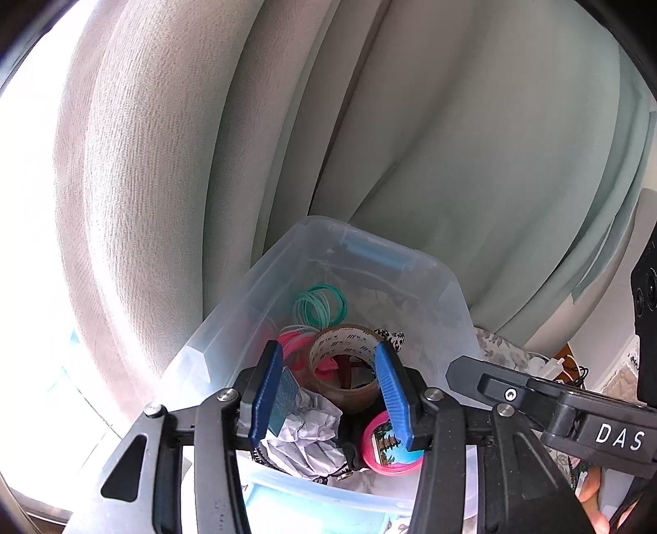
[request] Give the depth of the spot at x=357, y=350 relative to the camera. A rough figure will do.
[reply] 31 cm from the camera.
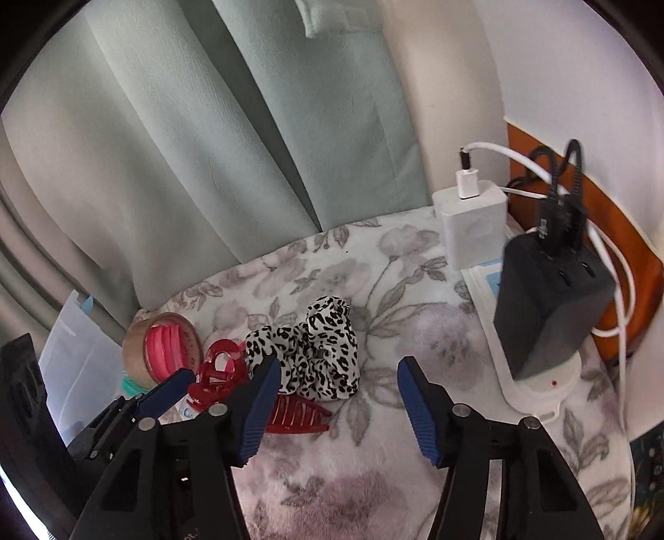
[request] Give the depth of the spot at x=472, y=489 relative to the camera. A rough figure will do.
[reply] 4 cm from the camera.
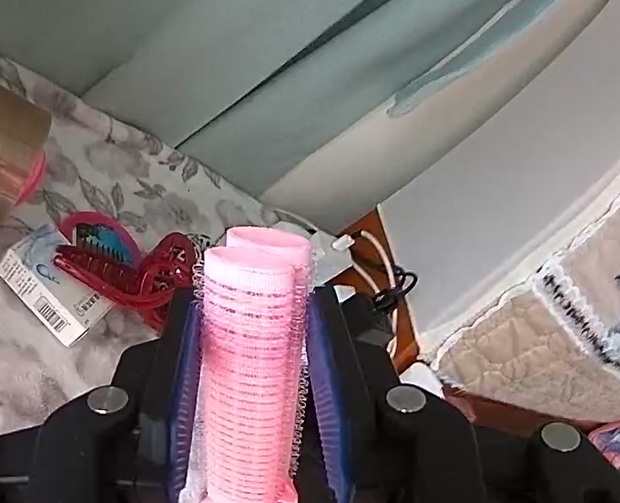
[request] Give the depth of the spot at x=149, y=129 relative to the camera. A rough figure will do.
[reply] 45 cm from the camera.
